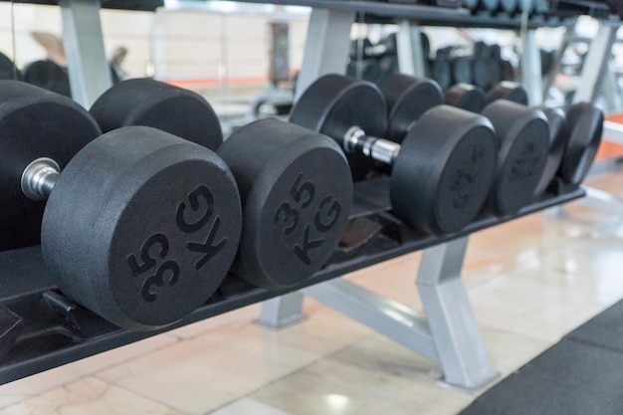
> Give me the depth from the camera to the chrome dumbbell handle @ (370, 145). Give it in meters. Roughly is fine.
I'd estimate 1.72 meters.
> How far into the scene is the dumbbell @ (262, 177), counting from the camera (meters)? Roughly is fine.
It's roughly 1.37 meters from the lens.
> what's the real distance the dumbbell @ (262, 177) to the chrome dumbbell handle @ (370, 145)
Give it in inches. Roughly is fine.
15 inches or so.
